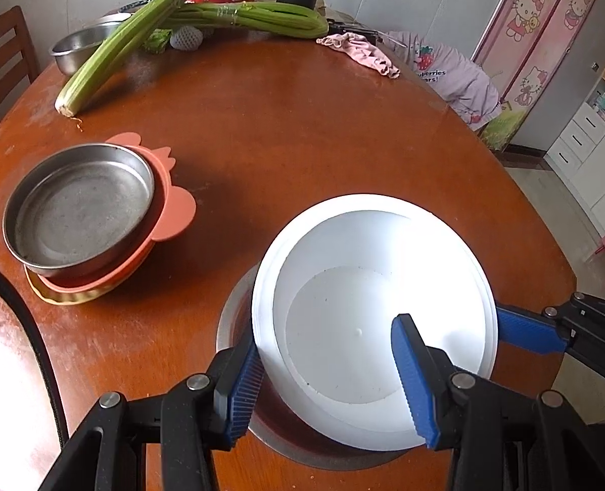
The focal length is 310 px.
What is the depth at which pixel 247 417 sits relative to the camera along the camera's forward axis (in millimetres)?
84

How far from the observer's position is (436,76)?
1.12m

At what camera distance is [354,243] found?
0.489ft

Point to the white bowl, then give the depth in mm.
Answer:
(373,318), 154 mm

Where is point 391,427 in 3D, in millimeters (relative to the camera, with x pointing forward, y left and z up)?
(103, -33, -72)

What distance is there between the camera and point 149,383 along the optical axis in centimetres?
17.5

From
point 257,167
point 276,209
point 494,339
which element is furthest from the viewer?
point 257,167

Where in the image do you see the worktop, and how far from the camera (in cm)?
(312, 141), 35.6 cm

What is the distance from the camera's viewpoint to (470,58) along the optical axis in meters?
1.31

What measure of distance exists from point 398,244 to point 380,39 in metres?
0.84

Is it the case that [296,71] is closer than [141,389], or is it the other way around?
[141,389]

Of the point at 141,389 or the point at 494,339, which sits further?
the point at 141,389

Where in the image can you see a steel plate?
(236, 333)

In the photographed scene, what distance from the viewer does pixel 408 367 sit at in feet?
0.30

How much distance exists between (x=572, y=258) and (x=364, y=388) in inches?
93.47

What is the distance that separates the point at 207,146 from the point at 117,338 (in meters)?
0.22

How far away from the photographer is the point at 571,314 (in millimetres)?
105

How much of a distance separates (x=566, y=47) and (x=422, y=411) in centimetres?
253.7

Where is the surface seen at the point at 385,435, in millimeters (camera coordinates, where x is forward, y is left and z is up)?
(96, -29, -70)

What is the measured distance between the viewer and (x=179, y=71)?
41.9 centimetres
